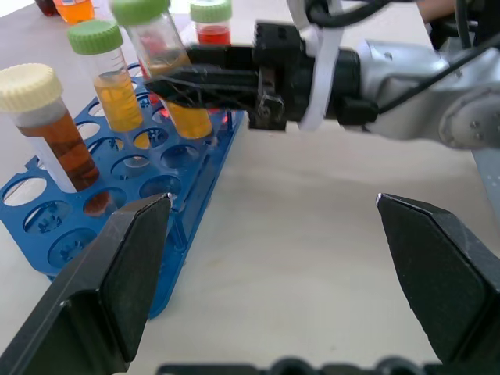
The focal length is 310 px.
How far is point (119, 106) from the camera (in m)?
0.245
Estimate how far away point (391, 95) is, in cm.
19.2
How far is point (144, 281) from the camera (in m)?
0.078
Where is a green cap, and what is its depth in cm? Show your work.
Location: (91, 37)
Opposite edges: (70, 43), (119, 31)
Apparent span = √((119 − 70)² + (43 − 31)²) = 50 px
Actual span ≈ 3.4 cm
Distance = focal length × actual span ÷ apparent span = 310 × 3.4 ÷ 50 = 21.1 cm
